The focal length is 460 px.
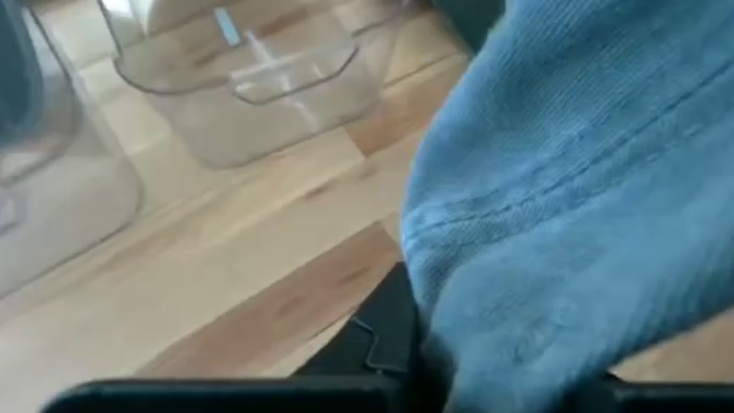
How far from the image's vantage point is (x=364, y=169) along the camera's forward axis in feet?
1.113

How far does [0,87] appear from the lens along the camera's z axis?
298 mm

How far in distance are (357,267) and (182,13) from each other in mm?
257

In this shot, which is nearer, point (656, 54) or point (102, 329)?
point (656, 54)

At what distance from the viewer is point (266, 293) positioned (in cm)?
30.3

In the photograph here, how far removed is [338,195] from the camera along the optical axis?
0.331 metres

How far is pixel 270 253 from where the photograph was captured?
0.313 m

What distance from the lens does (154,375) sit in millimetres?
281

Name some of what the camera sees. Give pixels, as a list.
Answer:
- hat (612,162)

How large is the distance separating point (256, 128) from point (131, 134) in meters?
0.089

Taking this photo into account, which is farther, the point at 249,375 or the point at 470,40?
the point at 470,40

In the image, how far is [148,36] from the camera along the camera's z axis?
0.373m

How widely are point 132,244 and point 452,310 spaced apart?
0.941 feet

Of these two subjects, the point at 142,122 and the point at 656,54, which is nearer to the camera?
the point at 656,54

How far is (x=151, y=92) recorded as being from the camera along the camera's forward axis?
1.163ft

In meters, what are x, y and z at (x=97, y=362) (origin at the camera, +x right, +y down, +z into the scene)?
(-0.163, 0.095, 0.283)

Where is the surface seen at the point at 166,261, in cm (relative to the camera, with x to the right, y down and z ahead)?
(-13.1, 3.7, 30.8)

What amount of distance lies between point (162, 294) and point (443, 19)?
30.8 centimetres
